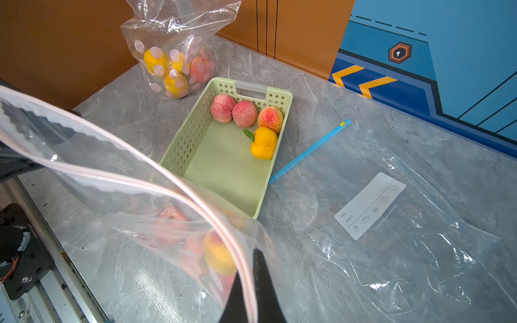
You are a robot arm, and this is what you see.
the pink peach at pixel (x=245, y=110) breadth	2.4 inches
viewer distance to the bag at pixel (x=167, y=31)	15.9 inches
